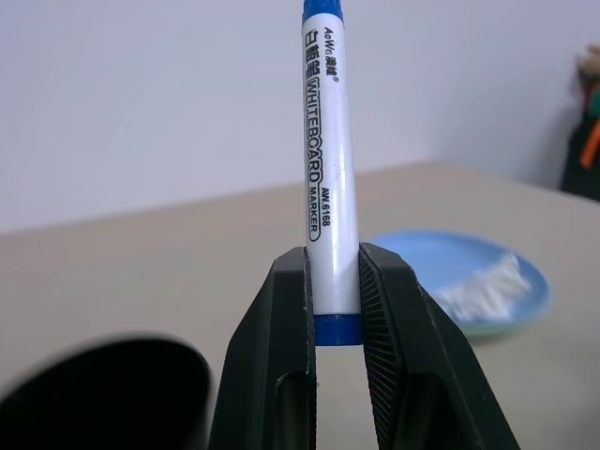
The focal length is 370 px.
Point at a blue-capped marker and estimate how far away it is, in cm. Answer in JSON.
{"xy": [332, 227], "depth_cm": 9.7}
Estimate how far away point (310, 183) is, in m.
0.102
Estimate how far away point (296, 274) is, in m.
0.076
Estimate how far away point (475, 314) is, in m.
0.309
